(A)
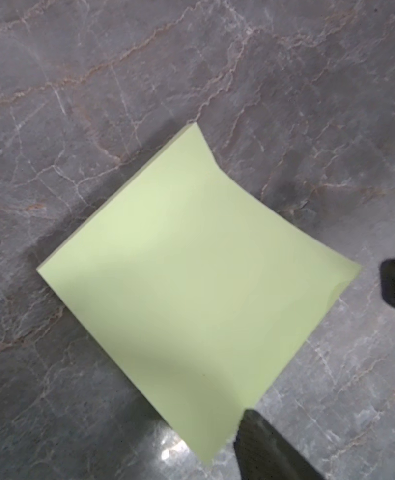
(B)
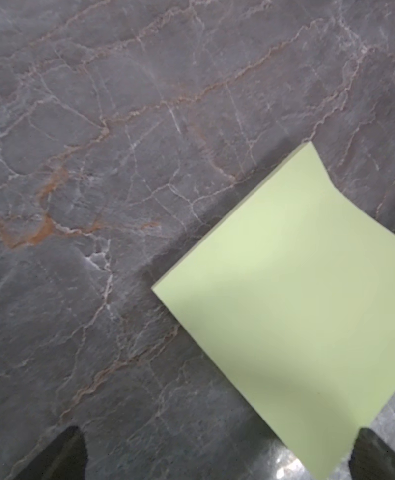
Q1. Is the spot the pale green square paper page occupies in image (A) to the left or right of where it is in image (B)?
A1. Left.

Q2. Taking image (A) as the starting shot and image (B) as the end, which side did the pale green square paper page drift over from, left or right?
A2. Left.

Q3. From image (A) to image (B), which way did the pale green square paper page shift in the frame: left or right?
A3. Right.

